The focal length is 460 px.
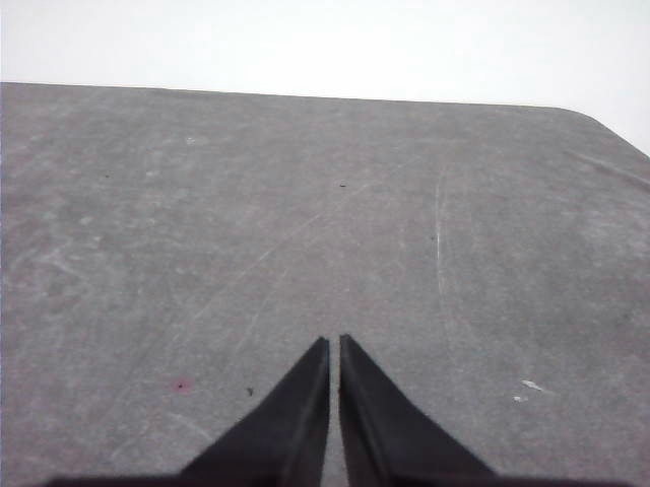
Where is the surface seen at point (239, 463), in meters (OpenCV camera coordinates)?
(-0.014, 0.033, 0.069)

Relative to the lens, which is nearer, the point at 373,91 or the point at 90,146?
the point at 90,146

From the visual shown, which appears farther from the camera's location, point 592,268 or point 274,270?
point 592,268

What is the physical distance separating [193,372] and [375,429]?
20.1cm

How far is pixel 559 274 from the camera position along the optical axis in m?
0.351

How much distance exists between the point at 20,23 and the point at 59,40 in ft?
0.177

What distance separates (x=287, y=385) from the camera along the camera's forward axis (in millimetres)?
95

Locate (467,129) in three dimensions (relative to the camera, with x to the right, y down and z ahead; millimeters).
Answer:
(177, -149, 609)

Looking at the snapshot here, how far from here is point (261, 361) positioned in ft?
0.869

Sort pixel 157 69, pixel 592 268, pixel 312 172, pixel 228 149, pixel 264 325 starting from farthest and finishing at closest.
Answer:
pixel 157 69 > pixel 228 149 > pixel 312 172 > pixel 592 268 > pixel 264 325

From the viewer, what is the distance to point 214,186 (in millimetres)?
439

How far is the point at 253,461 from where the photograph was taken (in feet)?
0.229

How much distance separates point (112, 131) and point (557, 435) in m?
0.528

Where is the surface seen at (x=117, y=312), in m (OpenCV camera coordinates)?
(-0.136, 0.045, 0.291)

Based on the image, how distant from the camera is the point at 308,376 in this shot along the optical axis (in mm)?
99

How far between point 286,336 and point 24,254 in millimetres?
208

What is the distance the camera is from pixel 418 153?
532 mm

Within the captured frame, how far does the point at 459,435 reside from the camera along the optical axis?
233mm

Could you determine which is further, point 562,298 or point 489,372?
point 562,298

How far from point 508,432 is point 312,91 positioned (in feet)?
1.869

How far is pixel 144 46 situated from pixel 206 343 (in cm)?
54.4

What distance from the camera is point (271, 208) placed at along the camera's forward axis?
41.0 cm

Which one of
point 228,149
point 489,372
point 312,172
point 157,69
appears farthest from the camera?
point 157,69
